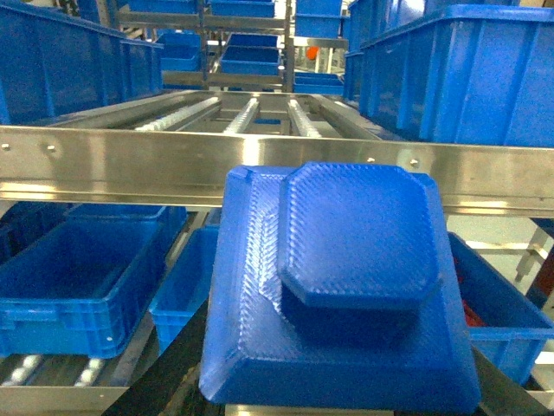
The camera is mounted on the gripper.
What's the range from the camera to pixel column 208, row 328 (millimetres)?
61 millimetres
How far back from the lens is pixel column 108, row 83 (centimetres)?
77.7 centimetres
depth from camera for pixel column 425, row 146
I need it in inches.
17.6 inches
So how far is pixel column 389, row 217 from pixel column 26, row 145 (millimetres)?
524 millimetres
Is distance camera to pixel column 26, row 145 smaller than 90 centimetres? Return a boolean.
true
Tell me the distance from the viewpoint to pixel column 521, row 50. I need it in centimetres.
41.7 centimetres
